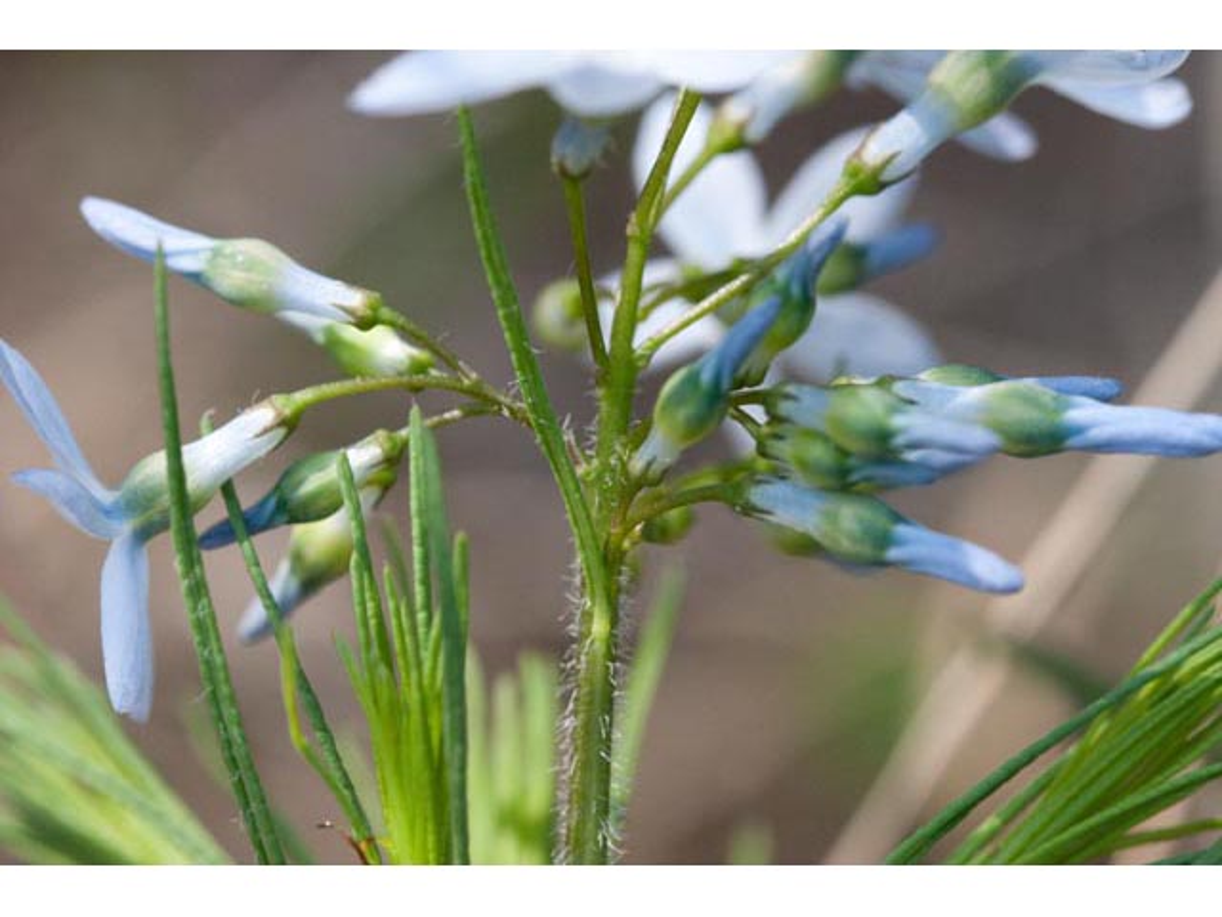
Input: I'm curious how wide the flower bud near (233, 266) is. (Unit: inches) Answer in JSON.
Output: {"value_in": 0.1}
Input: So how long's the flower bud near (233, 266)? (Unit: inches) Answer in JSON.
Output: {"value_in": 0.5}
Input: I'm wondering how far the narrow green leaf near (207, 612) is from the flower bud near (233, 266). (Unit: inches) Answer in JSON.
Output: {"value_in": 0.7}
